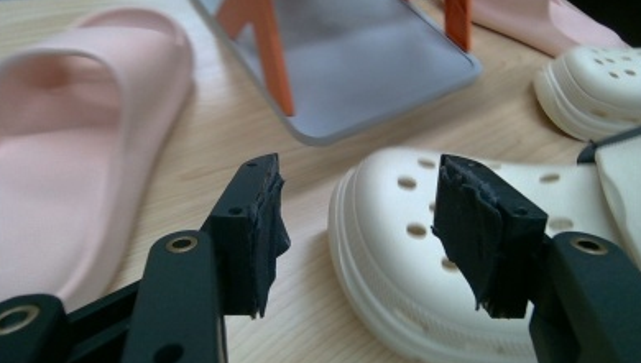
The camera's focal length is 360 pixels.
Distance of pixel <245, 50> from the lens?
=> About 13 in.
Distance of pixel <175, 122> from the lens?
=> About 11 in.
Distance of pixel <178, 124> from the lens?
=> About 11 in.
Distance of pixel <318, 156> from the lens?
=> About 12 in.
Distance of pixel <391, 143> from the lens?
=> About 13 in.
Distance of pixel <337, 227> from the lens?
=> About 7 in.
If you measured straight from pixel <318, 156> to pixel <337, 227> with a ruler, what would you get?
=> Estimated: 5 in.
